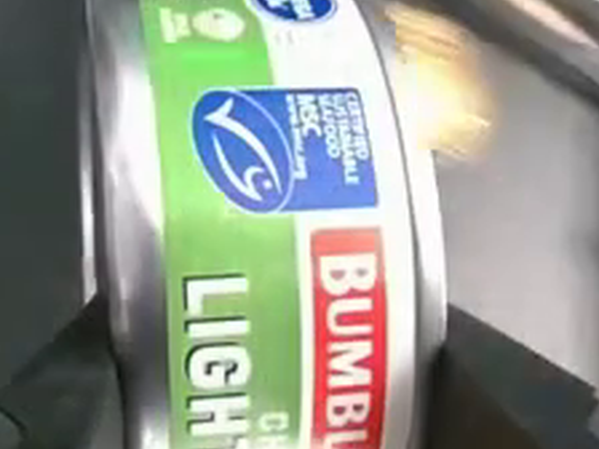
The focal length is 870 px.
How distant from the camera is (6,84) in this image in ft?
1.24

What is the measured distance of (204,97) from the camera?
0.09m

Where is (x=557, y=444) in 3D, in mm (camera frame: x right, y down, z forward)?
(20, 17, 71)

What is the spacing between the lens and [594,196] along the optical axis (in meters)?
0.68

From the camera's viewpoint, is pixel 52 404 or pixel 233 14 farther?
pixel 233 14

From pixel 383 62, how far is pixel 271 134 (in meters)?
0.02

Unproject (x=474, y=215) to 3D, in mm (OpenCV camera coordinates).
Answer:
(110, -7, 577)

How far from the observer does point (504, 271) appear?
585mm

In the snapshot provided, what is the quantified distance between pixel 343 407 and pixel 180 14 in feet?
0.15

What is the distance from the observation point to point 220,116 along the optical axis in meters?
0.09

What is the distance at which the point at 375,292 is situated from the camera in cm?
8.8

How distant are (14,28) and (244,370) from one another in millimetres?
344

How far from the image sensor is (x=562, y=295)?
620mm

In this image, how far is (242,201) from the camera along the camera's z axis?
0.09 meters

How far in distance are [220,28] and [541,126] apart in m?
0.59

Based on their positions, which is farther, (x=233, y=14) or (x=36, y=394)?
(x=233, y=14)

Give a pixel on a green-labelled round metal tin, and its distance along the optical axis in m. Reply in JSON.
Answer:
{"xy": [258, 260], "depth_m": 0.085}
